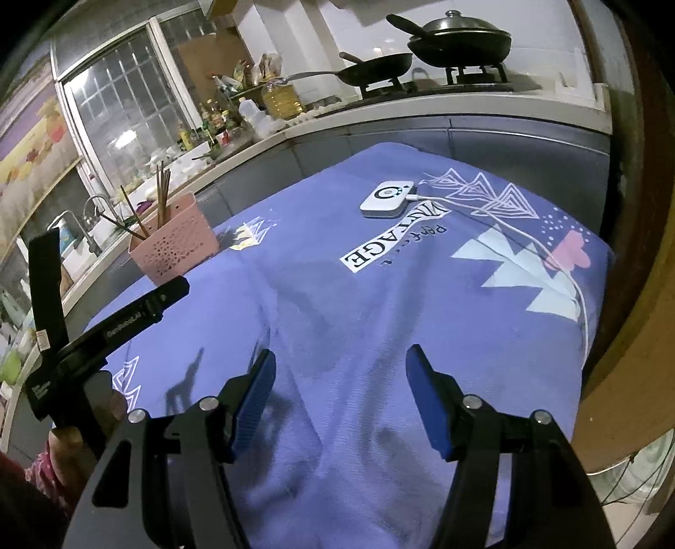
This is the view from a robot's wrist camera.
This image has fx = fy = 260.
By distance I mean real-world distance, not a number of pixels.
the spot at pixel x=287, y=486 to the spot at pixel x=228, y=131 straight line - 150.8 centimeters
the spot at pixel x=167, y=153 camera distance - 108.4 centimeters
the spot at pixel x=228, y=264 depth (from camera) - 39.1 centimeters
